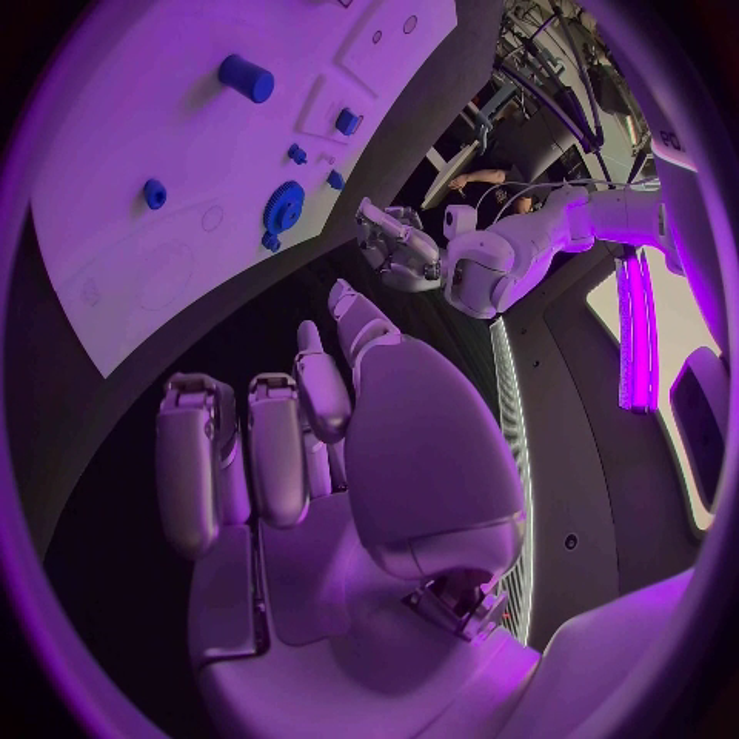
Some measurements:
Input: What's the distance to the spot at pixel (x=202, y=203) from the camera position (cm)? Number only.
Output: 12.1
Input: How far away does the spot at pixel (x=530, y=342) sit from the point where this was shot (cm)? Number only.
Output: 192.2
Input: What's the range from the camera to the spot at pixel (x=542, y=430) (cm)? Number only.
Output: 127.7
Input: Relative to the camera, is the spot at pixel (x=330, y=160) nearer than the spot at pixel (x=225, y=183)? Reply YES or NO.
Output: NO.
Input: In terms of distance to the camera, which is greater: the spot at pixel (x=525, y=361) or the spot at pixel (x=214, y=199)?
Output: spot at pixel (x=525, y=361)
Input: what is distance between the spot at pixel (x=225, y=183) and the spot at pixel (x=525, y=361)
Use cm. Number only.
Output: 254.4
